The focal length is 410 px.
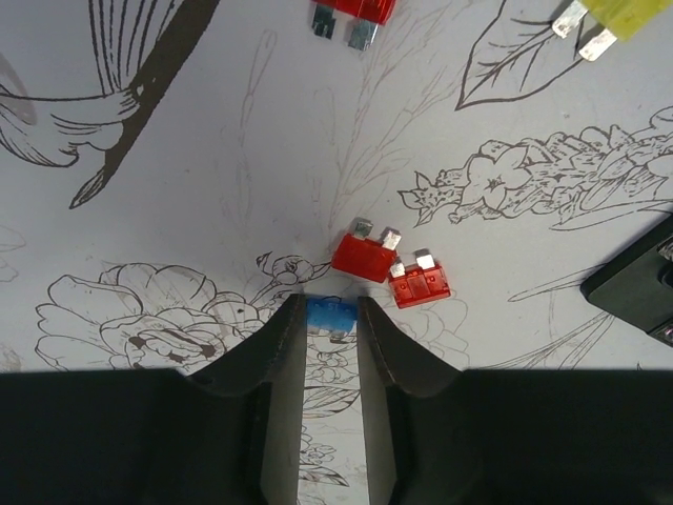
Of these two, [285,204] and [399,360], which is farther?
[285,204]

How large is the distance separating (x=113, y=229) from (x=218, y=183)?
0.138 ft

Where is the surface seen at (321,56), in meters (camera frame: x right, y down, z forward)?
(-0.004, -0.047, 0.098)

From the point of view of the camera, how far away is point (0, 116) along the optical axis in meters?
0.110

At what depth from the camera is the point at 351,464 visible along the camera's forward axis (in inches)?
9.34

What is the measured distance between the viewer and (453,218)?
0.416ft

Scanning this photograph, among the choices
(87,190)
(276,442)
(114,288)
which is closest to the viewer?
(276,442)

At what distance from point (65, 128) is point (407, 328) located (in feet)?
0.424

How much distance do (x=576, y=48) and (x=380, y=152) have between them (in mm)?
52

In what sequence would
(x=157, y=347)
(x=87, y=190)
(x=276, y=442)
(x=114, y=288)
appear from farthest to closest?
(x=157, y=347) > (x=114, y=288) > (x=87, y=190) > (x=276, y=442)

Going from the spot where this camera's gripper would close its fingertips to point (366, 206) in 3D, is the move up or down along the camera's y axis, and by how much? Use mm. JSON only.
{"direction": "up", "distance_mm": 32}

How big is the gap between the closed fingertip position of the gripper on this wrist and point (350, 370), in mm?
46

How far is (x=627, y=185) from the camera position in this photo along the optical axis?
0.118 m

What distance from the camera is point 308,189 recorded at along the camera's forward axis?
122 millimetres

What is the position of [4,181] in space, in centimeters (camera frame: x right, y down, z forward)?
(-10.0, -2.2, 12.3)

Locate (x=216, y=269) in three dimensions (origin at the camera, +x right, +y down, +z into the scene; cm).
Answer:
(-4.2, 0.6, 14.3)

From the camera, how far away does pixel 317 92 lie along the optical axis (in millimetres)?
104

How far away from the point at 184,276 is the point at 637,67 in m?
0.145

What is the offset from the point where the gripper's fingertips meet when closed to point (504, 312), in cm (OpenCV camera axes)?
(6.9, 0.4, 0.3)

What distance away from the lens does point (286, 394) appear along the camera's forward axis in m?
0.087

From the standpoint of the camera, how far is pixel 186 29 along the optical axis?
0.313 feet

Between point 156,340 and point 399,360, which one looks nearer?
point 399,360

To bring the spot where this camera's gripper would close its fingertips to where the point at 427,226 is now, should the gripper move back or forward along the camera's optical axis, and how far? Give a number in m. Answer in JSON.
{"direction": "back", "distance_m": 0.020}

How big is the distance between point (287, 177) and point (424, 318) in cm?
7.6

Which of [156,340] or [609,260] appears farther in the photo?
[156,340]

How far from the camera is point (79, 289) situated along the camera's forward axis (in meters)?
0.151
